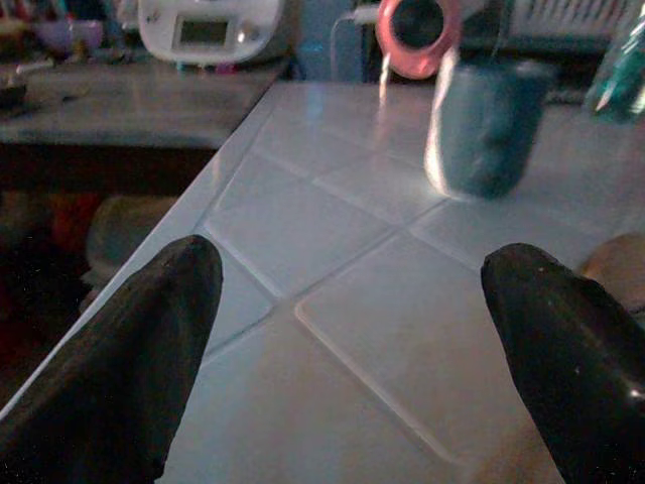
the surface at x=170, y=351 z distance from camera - 72mm
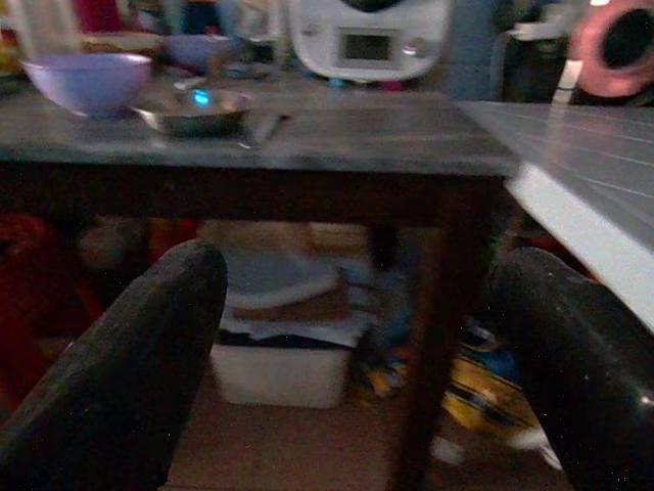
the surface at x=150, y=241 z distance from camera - 1049mm
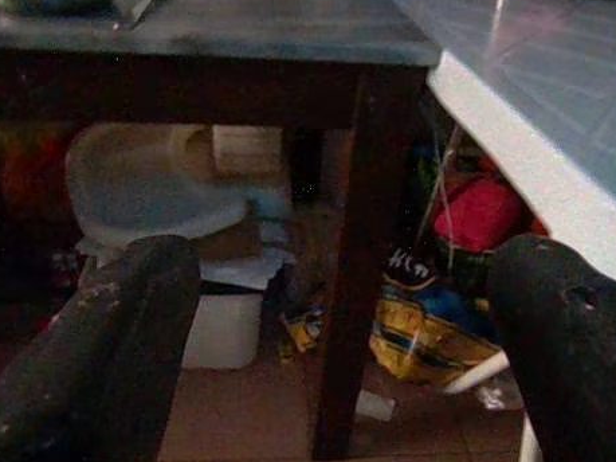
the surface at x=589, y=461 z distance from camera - 67mm
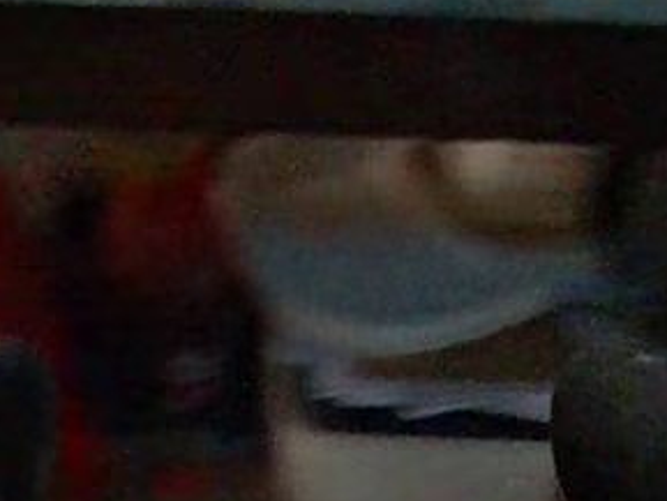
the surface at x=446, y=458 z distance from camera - 947mm
